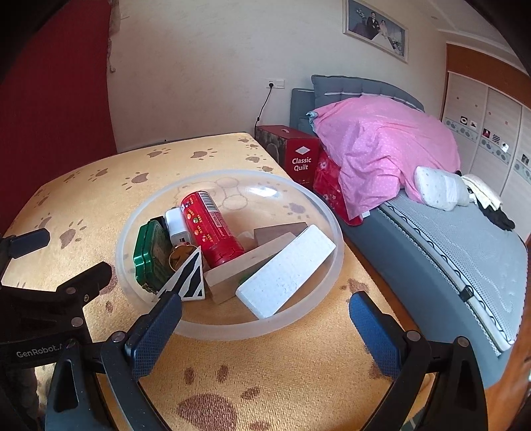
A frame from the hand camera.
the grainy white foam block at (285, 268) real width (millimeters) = 29
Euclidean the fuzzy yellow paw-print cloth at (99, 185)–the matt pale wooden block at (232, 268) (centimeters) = 37.8
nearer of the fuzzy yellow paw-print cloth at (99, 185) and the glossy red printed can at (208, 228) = glossy red printed can
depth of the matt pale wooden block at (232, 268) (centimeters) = 15.6
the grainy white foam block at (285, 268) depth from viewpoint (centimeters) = 14.7
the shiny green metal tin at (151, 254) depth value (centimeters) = 14.6
